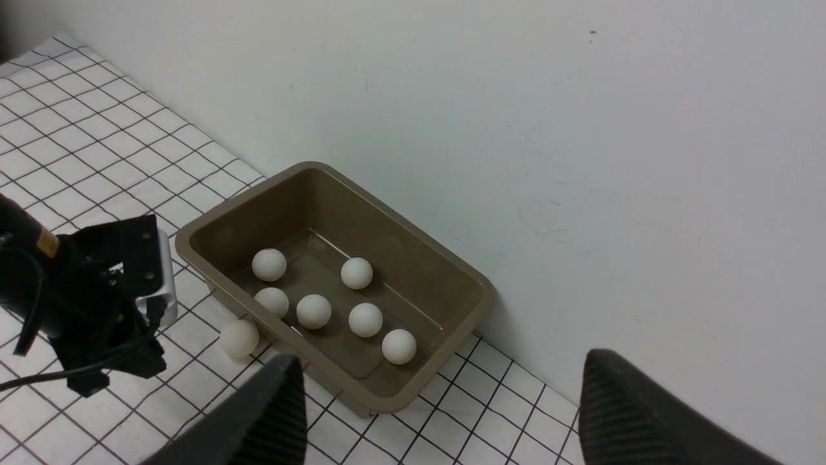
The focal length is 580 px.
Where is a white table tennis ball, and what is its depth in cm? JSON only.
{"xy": [365, 320], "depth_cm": 67.1}
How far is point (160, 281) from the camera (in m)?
0.453
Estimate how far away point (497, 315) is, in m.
0.717
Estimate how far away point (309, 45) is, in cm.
67.1
